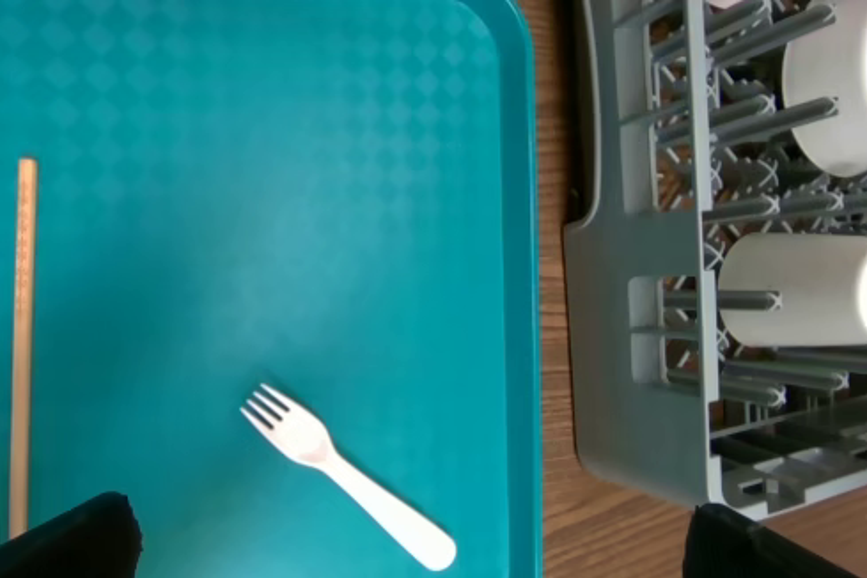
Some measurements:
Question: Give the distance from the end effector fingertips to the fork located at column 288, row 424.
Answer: 22.4 cm

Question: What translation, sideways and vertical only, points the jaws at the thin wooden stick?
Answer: Left 17.9 cm; up 2.0 cm

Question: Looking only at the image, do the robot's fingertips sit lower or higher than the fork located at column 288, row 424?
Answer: Lower

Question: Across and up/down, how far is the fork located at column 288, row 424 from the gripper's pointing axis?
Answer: Left 6.7 cm; down 11.3 cm

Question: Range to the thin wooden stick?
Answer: 26.4 cm

